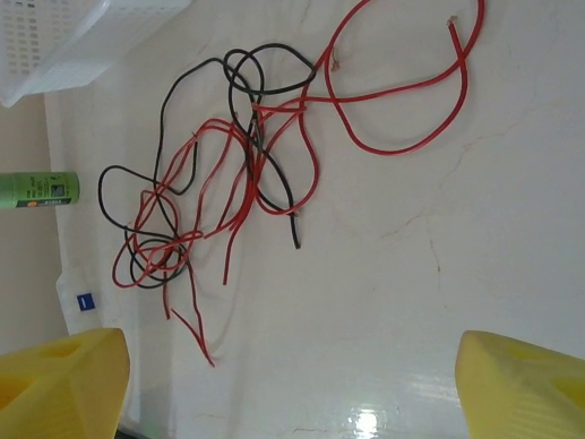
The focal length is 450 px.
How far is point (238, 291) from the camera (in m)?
0.41
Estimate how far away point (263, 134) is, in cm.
37.5
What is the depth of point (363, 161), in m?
0.31
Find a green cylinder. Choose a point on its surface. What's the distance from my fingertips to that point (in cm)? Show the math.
Where the fingertips would meet: pixel (292, 351), depth ~ 9.4 cm
Green cylinder: pixel (28, 189), depth ~ 61.6 cm
Forward = object depth - fingertip depth = 61.6 - 9.4 = 52.2 cm
Right of the fingertips ~ -36.0 cm
Down from the fingertips ~ -3.8 cm
Total distance = sqrt(forward**2 + right**2 + down**2) = sqrt(52.2**2 + (-36.0)**2 + (-3.8)**2) = 63.5 cm
